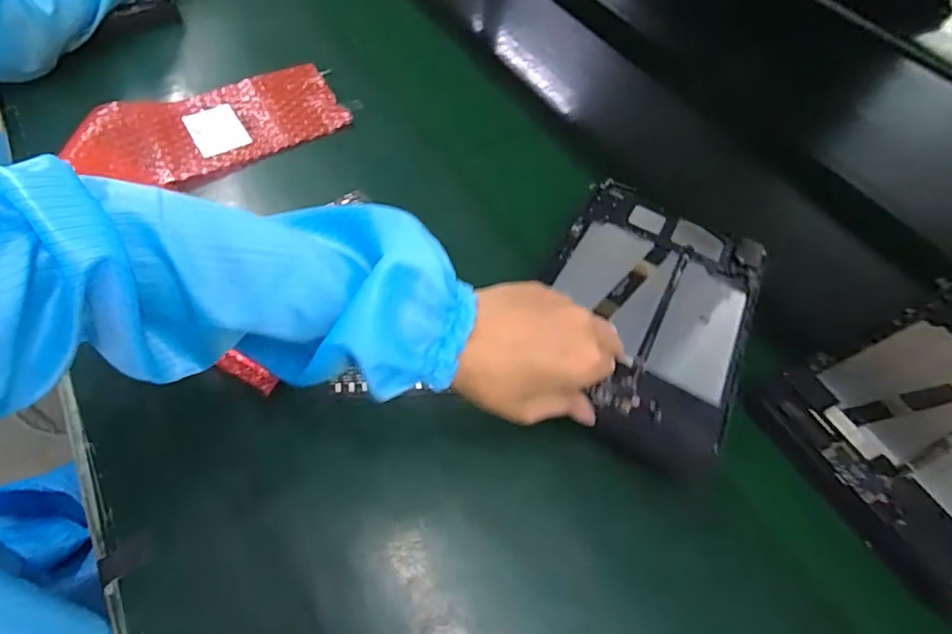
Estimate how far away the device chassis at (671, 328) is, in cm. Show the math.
Edge pixels: (695, 224), (604, 440)
Actual size ≈ 17.7 cm
Size in pixels = √((695 − 604)² + (440 − 224)²) = 234 px
Focal length ≈ 530 px
Depth = focal length × actual size / size in pixels = 530 × 17.7 / 234 = 40.1 cm
